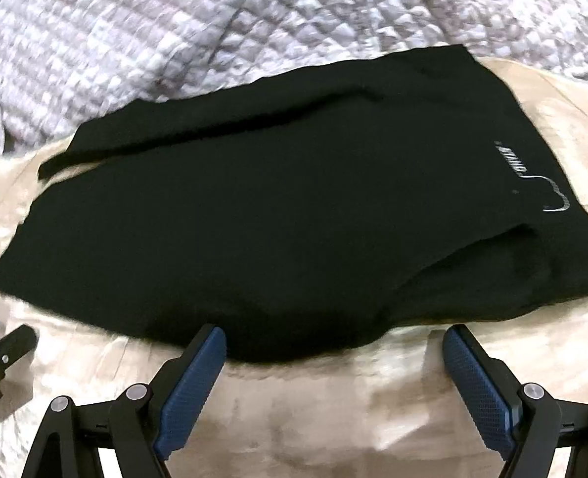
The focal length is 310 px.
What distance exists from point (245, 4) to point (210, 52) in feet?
0.279

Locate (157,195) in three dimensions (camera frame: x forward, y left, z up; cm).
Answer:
(21.7, 10.6, 3.3)

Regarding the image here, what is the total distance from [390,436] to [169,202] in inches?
7.78

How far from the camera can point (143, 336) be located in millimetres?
145

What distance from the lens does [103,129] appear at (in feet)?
1.099

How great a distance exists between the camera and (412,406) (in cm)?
9.8

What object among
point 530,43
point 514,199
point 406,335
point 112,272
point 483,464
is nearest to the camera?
point 483,464

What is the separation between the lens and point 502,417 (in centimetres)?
5.4

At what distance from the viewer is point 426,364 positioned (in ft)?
0.350

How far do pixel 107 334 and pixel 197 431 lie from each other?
86mm

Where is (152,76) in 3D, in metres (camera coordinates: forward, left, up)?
(0.377, 0.221, 0.241)

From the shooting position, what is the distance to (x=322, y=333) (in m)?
0.120

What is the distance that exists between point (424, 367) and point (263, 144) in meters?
0.191

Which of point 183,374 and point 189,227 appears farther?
point 189,227

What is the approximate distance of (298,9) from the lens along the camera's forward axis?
326 millimetres

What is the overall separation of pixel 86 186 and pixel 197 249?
20.2 cm

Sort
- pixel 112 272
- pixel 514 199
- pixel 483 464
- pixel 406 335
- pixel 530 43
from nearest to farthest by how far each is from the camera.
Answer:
pixel 483 464 < pixel 406 335 < pixel 514 199 < pixel 112 272 < pixel 530 43

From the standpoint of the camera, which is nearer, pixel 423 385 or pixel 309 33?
pixel 423 385

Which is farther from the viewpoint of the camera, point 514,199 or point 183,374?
point 514,199

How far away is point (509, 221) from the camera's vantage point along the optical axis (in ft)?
0.403

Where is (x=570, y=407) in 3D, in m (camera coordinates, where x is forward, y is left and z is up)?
(0.048, -0.076, -0.048)

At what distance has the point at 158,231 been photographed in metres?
0.190

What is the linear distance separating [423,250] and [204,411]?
0.123 m
